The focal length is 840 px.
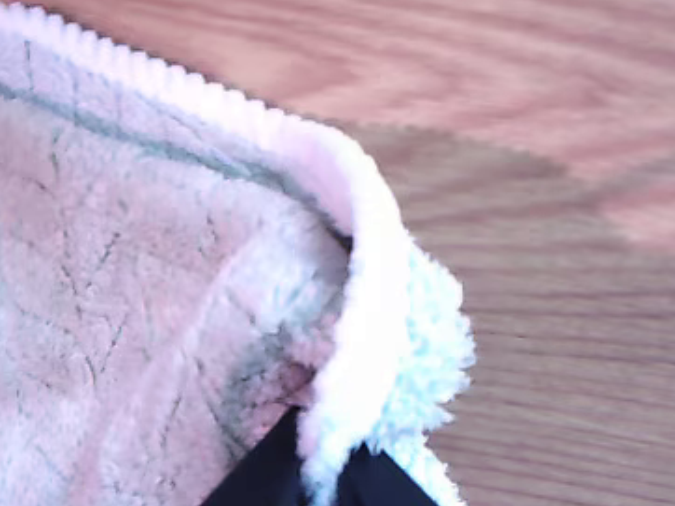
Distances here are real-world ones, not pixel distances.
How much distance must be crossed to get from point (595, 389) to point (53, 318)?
0.417ft

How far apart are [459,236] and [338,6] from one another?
6.2 centimetres

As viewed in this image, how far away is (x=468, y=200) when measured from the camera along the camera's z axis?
183mm

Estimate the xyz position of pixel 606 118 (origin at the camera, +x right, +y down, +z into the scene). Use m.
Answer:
(0.055, -0.027, 0.175)

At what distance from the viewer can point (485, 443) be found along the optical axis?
177mm

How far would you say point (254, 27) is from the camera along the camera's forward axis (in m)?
0.205

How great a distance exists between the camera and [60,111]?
0.220m

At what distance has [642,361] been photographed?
0.552 feet

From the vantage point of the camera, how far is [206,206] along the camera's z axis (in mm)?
188

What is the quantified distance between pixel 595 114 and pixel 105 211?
0.114 m

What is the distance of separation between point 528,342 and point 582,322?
11 millimetres

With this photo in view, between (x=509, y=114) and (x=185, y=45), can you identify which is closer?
(x=509, y=114)

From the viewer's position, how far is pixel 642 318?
16.9 cm

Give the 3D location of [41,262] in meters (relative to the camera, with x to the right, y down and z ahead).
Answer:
(-0.074, 0.002, 0.209)

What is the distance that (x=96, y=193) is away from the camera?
205 mm

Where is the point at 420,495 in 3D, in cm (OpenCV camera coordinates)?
(1.0, 2.9, 10.0)

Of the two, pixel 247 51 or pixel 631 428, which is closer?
pixel 631 428

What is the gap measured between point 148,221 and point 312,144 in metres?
0.047

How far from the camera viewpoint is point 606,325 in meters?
0.171

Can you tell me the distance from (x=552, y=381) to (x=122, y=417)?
0.096m
